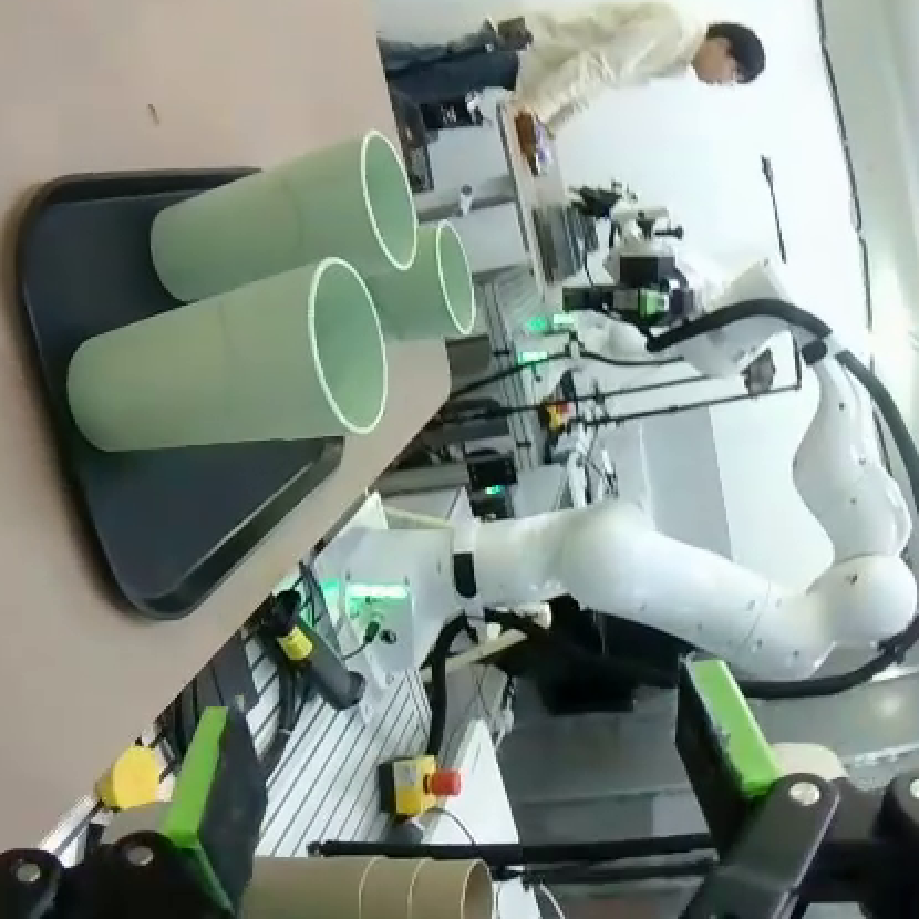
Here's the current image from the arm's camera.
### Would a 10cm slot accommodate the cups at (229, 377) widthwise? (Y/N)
Y

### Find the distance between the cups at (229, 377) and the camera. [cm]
35.5cm.

